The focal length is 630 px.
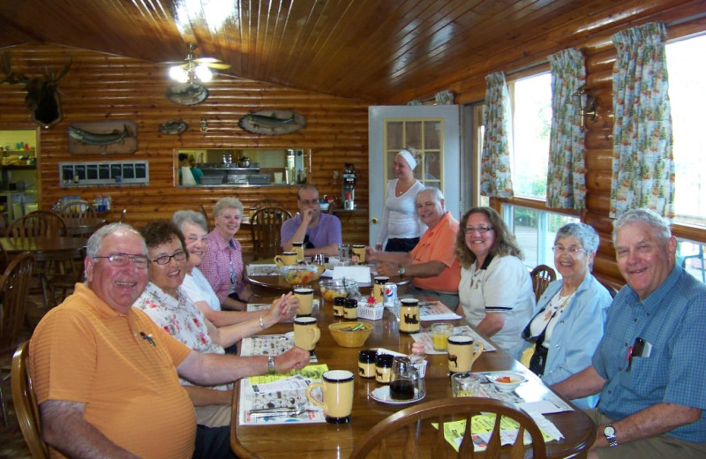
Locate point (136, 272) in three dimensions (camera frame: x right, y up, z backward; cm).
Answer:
(-63, -13, -183)

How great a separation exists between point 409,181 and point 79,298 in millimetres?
3650

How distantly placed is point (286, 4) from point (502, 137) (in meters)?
1.93

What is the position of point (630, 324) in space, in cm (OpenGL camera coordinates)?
(90, -31, -203)

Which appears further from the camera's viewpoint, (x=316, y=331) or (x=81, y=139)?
(x=81, y=139)

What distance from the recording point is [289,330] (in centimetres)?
254

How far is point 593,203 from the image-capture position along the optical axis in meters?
3.80

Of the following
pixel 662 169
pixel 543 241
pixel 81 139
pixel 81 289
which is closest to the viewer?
pixel 81 289

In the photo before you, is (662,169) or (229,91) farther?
(229,91)

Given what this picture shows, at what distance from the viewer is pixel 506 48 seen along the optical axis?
4.69 metres

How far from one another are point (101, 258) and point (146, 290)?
433 mm

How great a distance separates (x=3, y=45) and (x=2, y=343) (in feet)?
21.0

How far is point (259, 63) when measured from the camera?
24.1 ft

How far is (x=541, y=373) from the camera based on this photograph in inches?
96.9

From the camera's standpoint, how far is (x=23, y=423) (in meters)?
1.50

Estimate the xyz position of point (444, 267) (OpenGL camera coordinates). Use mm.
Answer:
(543, -228, -3732)

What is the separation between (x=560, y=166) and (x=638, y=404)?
7.53 feet

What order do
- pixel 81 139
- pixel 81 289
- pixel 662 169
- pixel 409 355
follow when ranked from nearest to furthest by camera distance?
pixel 81 289
pixel 409 355
pixel 662 169
pixel 81 139

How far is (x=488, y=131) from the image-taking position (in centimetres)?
511

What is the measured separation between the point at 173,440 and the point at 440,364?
86cm

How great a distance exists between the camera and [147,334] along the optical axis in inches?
75.8

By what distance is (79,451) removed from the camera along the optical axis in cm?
154

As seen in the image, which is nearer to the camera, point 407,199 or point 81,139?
point 407,199
